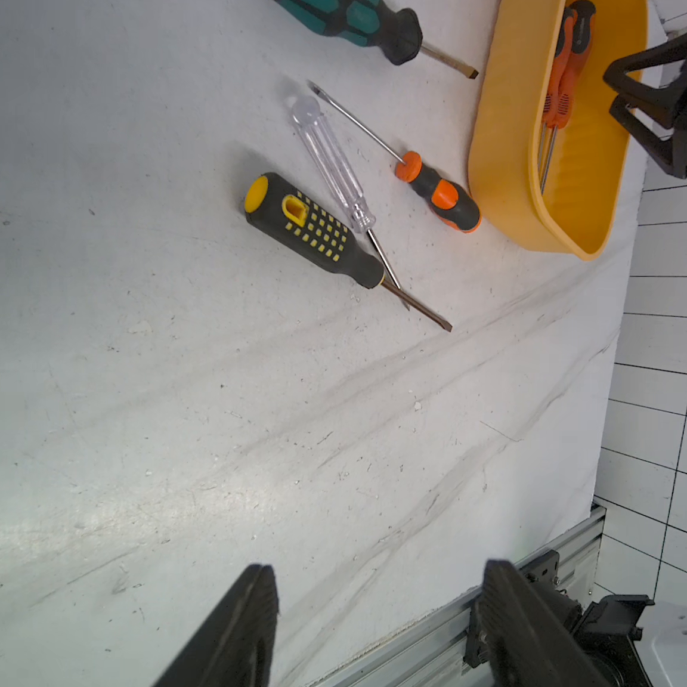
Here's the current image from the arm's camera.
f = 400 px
1. Between the black-and-yellow screwdriver located at x=283, y=210 and the orange screwdriver located at x=569, y=99, which sits closer to the robot's fingertips? Return JSON.
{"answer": "black-and-yellow screwdriver"}
2. If the robot picked up the orange screwdriver located at x=569, y=99, would it need to carry it left or right to reach the green-and-black screwdriver located at x=350, y=14? Return JSON.
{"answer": "left"}
3. gripper needs to back off from the green-and-black screwdriver located at x=350, y=14 — up or down in the frame? Return JSON.
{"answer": "down"}
4. Would the fingertips stop short of the green-and-black screwdriver located at x=350, y=14 with the gripper advancing 8 centimetres? Return JSON.
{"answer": true}
